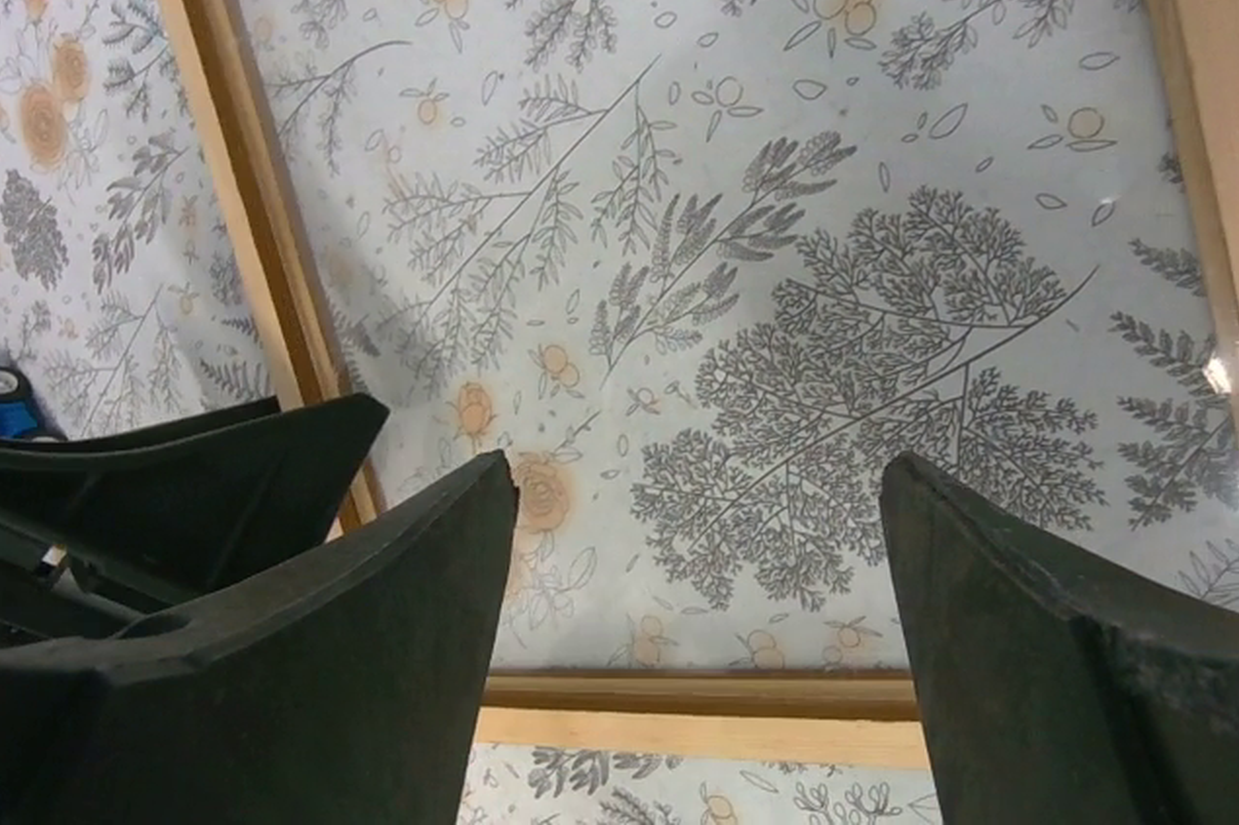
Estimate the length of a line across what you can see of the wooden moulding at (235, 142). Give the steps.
Physical size ~ 2.7 cm
Opposite edges: (205, 151), (274, 131)
Size in pixels = sqrt((274 - 205)**2 + (151 - 131)**2) = 72 px
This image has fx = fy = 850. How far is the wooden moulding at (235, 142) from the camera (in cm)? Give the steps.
Depth = focal length * physical size / size in pixels = 850 * 2.7 / 72 = 31.9 cm
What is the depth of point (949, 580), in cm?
11.0
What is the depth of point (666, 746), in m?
0.28
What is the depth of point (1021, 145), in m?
0.20
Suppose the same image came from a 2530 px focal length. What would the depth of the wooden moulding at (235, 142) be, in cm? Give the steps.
Depth = focal length * physical size / size in pixels = 2530 * 2.7 / 72 = 94.9 cm
